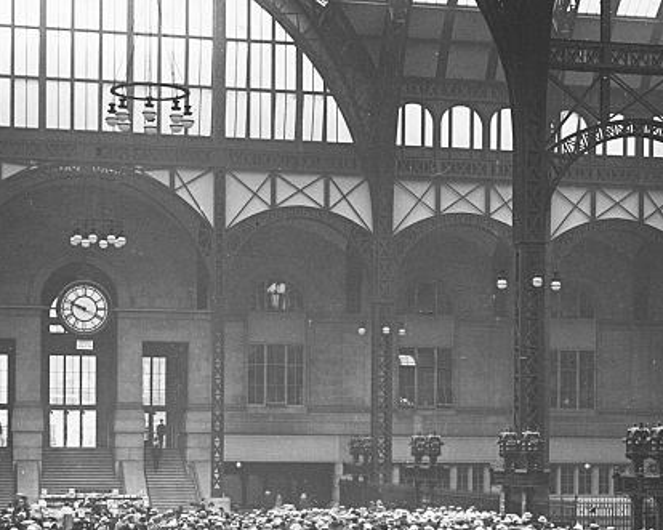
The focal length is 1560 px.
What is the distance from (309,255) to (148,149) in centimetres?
727

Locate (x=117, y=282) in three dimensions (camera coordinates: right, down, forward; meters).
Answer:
(-7.36, 0.62, 54.28)

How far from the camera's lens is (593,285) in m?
56.6

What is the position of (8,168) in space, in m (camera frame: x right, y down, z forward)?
(-10.47, -3.11, 51.41)

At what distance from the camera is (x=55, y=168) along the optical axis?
51321mm

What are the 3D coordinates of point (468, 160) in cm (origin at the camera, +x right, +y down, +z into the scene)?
(468, -355, 5329)

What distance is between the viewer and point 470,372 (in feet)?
183

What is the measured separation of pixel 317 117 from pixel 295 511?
58.7 ft

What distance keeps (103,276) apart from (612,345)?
18.3 meters

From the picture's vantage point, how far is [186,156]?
2056 inches

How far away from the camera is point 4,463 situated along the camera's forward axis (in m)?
52.5

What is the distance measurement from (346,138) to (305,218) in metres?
3.21

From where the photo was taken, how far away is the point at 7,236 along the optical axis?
176 feet

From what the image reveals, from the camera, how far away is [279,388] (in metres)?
54.8

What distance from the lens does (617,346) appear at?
5626 cm

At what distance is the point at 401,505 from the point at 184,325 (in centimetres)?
1158

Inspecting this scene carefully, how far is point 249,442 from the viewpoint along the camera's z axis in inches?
2115

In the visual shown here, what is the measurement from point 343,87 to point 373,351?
916 centimetres
